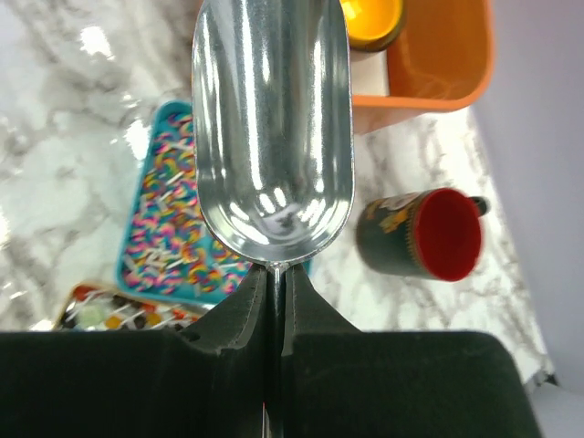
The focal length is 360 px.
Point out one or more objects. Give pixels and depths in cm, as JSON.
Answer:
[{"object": "teal tray", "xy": [173, 219], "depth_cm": 36.7}, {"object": "empty metal scoop", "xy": [274, 119], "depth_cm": 12.2}]

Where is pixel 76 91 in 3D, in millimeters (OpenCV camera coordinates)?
(-215, -127, 349)

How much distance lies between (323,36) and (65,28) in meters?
0.351

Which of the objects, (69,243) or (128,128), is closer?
(69,243)

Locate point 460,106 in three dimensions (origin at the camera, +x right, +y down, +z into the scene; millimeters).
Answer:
(152, -105, 327)

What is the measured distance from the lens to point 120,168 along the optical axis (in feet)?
1.187

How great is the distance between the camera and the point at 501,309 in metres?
0.580

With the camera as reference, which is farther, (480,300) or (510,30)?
(480,300)

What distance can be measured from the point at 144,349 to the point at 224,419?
0.030m

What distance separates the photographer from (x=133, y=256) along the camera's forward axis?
1.125 ft

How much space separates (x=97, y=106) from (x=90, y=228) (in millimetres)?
123

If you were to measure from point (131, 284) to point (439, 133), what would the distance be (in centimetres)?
47.0

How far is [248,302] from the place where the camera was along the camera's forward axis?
0.319 feet

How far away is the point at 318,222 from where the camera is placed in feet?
0.418

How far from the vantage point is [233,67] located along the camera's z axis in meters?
0.120

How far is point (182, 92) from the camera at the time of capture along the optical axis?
39.1 cm

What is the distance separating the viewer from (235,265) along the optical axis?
1.293 ft

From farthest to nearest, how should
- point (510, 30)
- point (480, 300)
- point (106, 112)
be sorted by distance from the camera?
1. point (480, 300)
2. point (510, 30)
3. point (106, 112)
